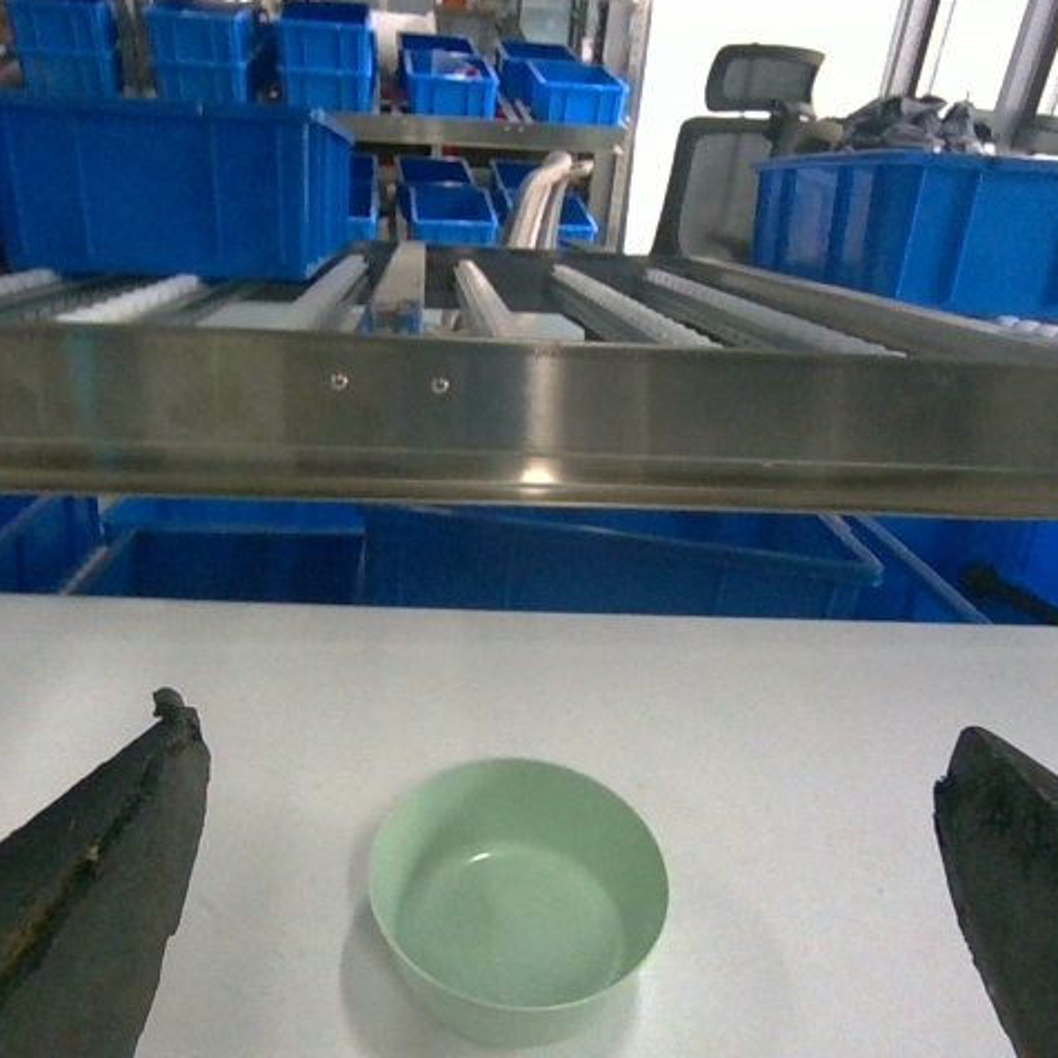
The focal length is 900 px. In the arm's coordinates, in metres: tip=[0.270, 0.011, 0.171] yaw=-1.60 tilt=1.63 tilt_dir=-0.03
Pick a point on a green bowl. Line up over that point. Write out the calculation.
Green bowl: pixel (518, 896)
Going straight down, the gripper lands: below the image
Gap right in the image ≈ 0.009 m
Gap up in the image ≈ 0.202 m
Image right, in the arm's axes = (cos(yaw), sin(yaw)) = (cos(-1.60), sin(-1.60)) = (-0.029, -1.000)
Image up, in the arm's axes = (-sin(yaw), cos(yaw)) = (1.000, -0.029)
Move = gap right × image right + gap up × image up = 0.009 × (-0.029, -1.000) + 0.202 × (1.000, -0.029) = (0.202, -0.015) m
New position = tip + move = (0.270, 0.011) + (0.202, -0.015) = (0.472, -0.004) m
Length of the move = √(0.202² + (-0.015)²) = 0.203 m
Already lined up (within 0.02 m)? 0.203 ≥ 0.02, so no
